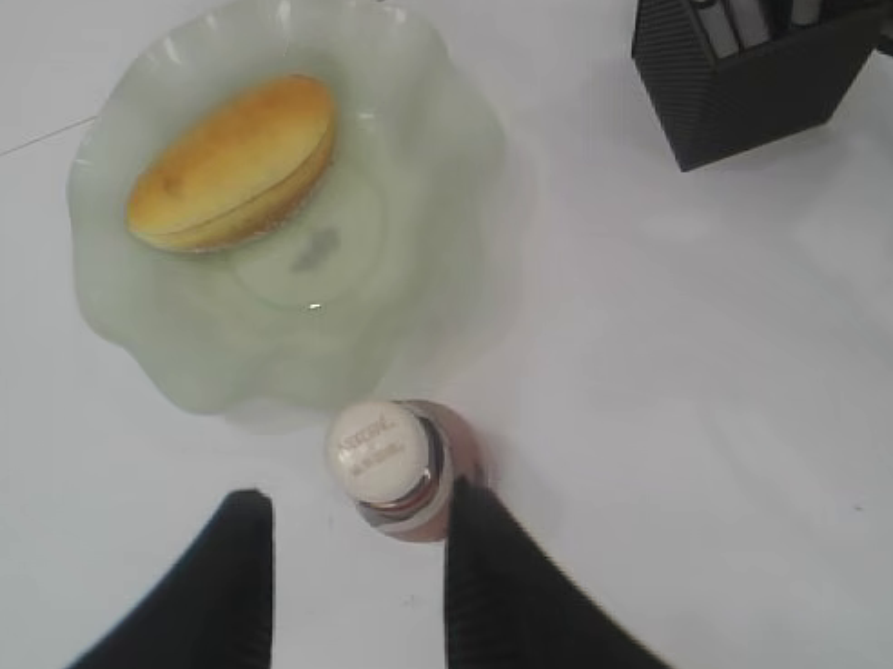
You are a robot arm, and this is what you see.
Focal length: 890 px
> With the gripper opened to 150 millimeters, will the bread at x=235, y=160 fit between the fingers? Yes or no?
Yes.
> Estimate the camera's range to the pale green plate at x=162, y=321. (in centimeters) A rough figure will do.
Roughly 45 centimeters.
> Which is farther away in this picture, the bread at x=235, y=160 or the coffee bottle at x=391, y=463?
The bread.
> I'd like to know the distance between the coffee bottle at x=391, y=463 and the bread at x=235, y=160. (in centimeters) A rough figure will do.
Roughly 21 centimeters.
